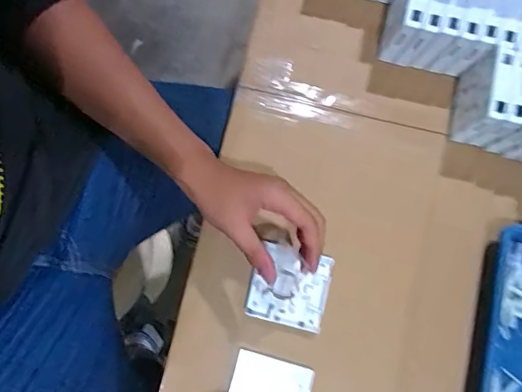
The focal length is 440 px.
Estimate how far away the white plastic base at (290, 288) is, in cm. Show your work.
Endpoints: (289, 245), (270, 322)
True size ≈ 9.3 cm
Size in pixels = √((289 − 270)² + (322 − 245)²) = 79 px
Depth = focal length × true size ÷ size in pixels = 440 × 9.3 ÷ 79 = 51.8 cm
